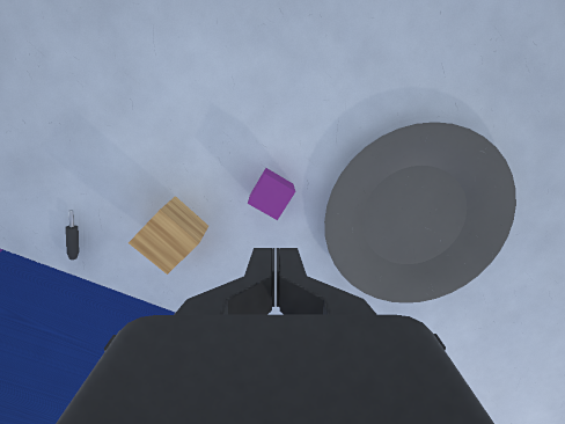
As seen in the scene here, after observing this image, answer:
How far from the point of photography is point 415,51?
10.83 inches

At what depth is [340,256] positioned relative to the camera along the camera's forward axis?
0.318 m

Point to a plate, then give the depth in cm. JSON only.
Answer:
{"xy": [420, 212], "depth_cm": 31.7}

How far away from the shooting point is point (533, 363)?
38.6 cm

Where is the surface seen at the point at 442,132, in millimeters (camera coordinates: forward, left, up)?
(283, -143, 71)

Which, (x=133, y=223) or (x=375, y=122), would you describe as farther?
(x=133, y=223)

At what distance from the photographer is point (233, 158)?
0.299m

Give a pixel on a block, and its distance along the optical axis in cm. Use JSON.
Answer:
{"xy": [271, 194], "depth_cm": 27.8}

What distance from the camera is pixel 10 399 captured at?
0.493 metres

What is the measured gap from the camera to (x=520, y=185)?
31.6cm

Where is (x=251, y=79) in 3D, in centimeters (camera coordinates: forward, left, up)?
(27.8, 2.7, 11.7)

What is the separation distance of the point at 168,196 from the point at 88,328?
0.548 metres

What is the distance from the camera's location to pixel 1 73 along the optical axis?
0.886ft

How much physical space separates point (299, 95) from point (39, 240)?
0.984 feet

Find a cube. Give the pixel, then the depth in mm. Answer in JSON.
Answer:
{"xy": [169, 235], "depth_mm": 273}

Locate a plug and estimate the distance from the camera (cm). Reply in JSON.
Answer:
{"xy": [72, 238], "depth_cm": 30.8}

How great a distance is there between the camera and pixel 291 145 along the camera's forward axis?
11.67 inches

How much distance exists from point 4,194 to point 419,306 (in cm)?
45.0

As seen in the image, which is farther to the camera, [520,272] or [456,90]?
[520,272]

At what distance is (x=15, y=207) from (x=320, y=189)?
30.4 cm

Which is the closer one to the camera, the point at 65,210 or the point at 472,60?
the point at 472,60
